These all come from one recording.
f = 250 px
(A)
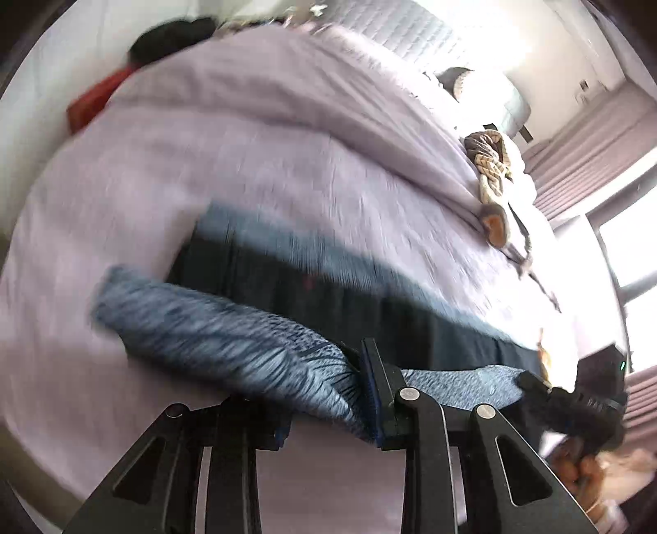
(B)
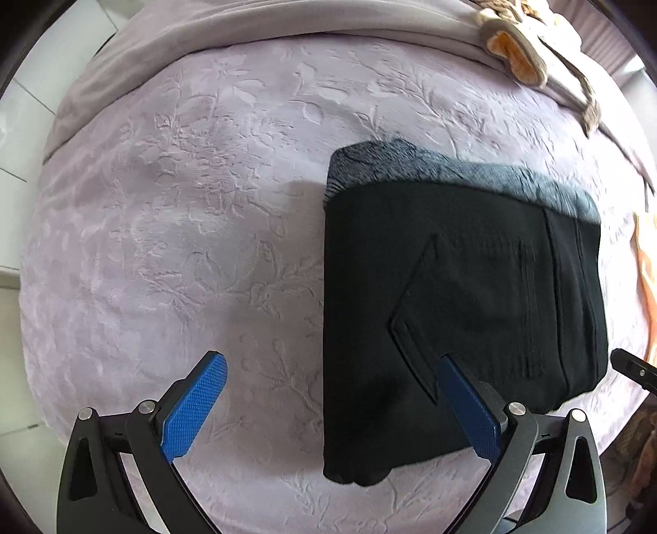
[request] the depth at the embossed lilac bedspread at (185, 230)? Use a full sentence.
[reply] The camera sees the embossed lilac bedspread at (185, 230) at a depth of 173 mm.
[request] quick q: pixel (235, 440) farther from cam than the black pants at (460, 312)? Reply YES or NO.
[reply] YES
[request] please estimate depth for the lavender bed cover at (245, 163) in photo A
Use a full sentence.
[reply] Measured from the camera, the lavender bed cover at (245, 163) in photo A is 260 mm away.
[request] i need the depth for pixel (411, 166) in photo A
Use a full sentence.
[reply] The distance from the camera to pixel (411, 166) in photo A comes out to 388 mm.
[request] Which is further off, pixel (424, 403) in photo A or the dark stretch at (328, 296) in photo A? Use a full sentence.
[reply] Of pixel (424, 403) in photo A and the dark stretch at (328, 296) in photo A, the one farther from the camera is the dark stretch at (328, 296) in photo A.
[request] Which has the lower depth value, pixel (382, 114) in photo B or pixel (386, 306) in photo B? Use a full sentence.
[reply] Comparing pixel (382, 114) in photo B and pixel (386, 306) in photo B, the smaller distance from the camera belongs to pixel (386, 306) in photo B.
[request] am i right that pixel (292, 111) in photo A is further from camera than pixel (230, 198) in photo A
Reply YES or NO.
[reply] YES
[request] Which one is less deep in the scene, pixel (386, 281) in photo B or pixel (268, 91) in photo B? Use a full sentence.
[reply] For pixel (386, 281) in photo B versus pixel (268, 91) in photo B, closer to the camera is pixel (386, 281) in photo B.
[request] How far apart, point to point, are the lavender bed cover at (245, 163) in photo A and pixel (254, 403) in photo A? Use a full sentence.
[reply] The vector from the lavender bed cover at (245, 163) in photo A to pixel (254, 403) in photo A has a length of 263 mm.
